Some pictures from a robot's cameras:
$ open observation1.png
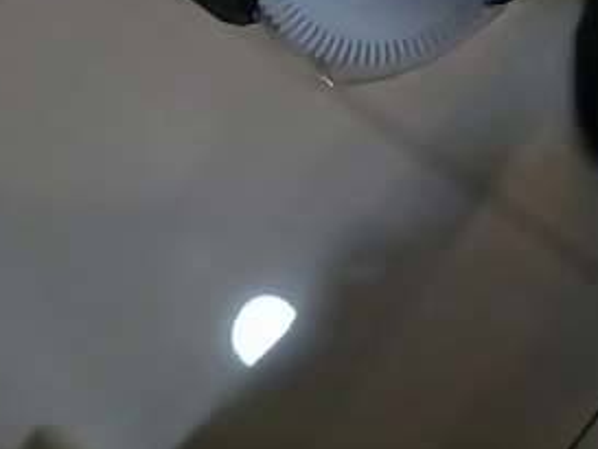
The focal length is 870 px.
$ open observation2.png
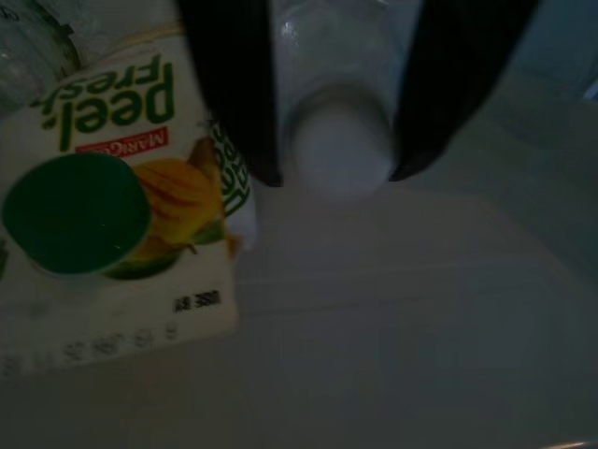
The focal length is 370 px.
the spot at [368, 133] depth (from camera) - 7.8 cm
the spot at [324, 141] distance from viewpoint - 8.0 cm
